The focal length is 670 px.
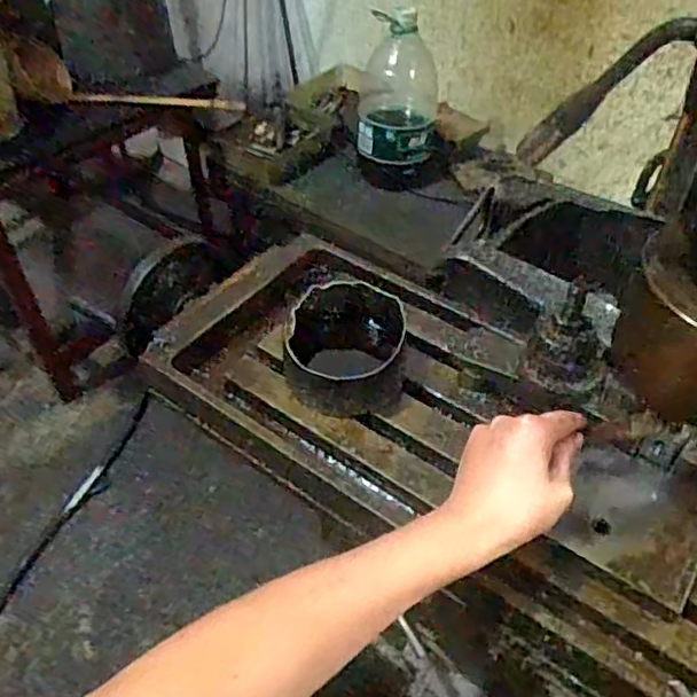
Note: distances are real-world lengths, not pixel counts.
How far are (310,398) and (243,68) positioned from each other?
1848 millimetres

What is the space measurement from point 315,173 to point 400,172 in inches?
10.02

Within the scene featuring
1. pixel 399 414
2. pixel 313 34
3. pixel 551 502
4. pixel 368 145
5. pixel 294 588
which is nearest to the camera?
pixel 294 588

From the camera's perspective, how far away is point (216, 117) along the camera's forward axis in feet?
5.572

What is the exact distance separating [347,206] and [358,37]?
2.625 feet

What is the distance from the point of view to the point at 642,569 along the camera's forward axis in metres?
0.453

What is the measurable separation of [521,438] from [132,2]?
1.419 metres

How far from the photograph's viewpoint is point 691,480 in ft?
1.605

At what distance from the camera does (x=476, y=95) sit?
185.0 cm

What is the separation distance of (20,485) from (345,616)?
1.566 ft

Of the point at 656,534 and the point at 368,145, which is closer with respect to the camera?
the point at 656,534

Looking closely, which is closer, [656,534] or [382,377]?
[656,534]

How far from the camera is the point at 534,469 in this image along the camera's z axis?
1.330 ft

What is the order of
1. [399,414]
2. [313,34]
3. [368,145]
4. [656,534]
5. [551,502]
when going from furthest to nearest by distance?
[313,34], [368,145], [399,414], [656,534], [551,502]

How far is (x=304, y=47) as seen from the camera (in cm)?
209.1

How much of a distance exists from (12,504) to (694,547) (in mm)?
639

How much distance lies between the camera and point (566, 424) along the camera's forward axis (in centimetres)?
43.6

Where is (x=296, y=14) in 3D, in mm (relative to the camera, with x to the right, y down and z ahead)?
(-161, -1031, 2058)

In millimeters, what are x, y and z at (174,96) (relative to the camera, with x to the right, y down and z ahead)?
(-410, -594, 1576)

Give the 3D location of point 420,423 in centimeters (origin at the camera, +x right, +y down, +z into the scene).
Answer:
(6.0, 6.3, 56.2)

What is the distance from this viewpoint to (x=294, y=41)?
2.076 meters

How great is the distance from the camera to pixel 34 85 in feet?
4.280

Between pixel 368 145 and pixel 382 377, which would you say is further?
pixel 368 145
